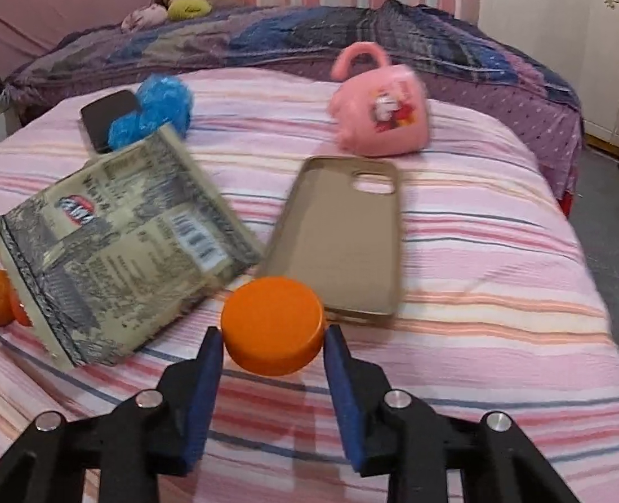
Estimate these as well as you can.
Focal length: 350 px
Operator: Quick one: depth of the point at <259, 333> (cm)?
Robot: About 11.7 cm.
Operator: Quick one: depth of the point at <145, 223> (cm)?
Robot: About 15.3 cm.
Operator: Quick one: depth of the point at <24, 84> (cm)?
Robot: About 90.7 cm.
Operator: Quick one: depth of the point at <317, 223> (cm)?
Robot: About 21.4 cm.
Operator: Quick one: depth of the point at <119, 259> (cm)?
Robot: About 14.2 cm.
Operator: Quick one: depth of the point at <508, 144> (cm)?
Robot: About 30.7 cm.
